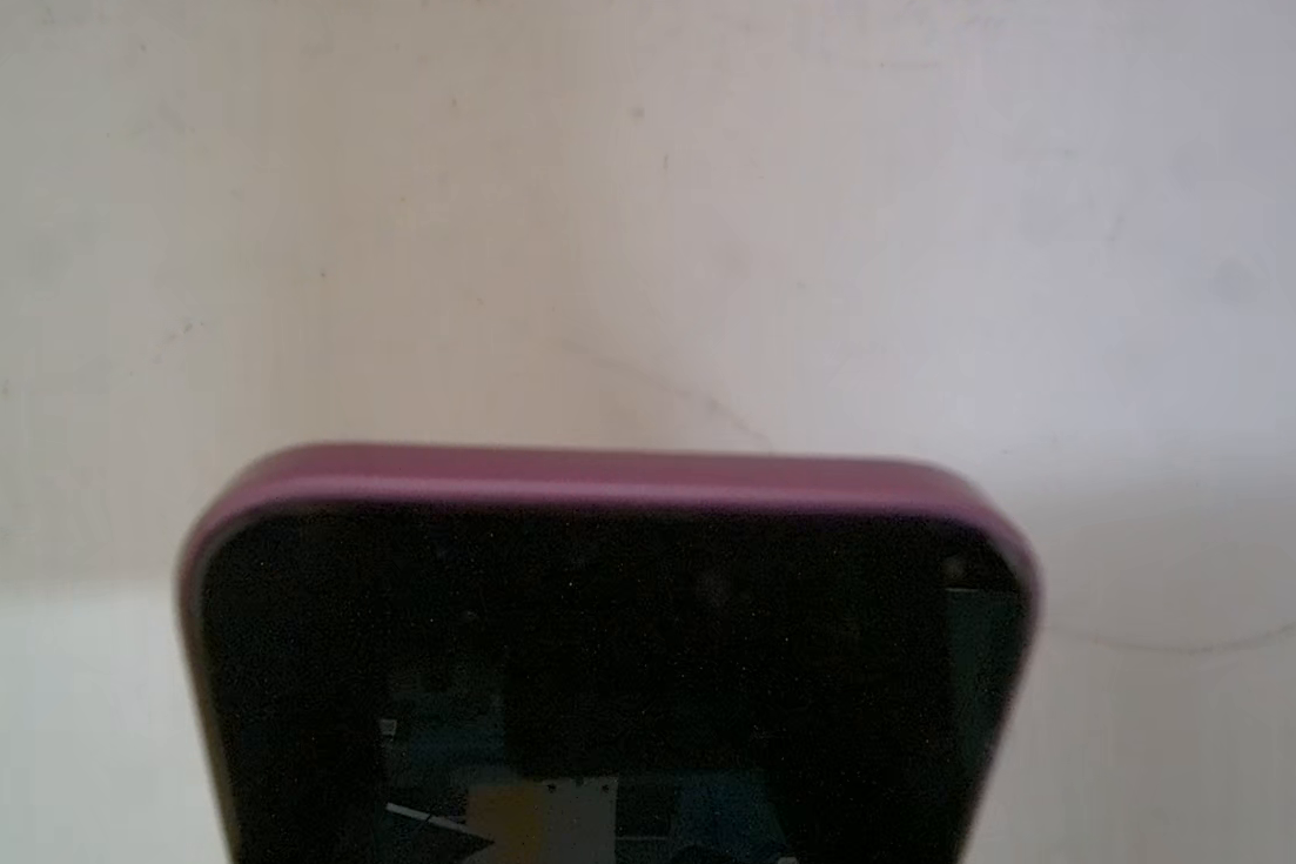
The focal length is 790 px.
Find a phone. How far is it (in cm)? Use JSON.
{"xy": [689, 831], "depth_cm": 7.7}
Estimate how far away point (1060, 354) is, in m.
0.14
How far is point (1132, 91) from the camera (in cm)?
14.2
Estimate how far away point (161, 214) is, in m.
0.14
